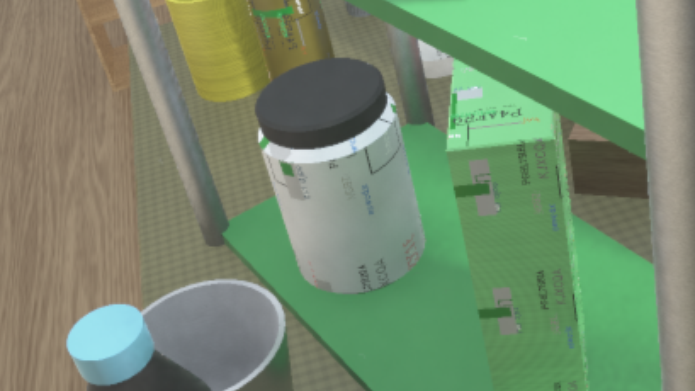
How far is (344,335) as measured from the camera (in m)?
0.60

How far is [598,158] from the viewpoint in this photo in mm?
651

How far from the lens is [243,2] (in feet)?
2.72

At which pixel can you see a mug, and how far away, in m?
(216, 31), 0.826 m

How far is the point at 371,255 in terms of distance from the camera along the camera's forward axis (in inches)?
23.89

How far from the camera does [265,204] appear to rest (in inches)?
28.41

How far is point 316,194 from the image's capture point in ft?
1.91

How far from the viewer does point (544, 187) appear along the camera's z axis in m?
0.42

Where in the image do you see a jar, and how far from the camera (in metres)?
(340,174), 0.572 metres

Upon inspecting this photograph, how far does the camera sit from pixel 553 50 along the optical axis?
11.41 inches

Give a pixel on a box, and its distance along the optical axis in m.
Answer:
(520, 257), 0.447 m
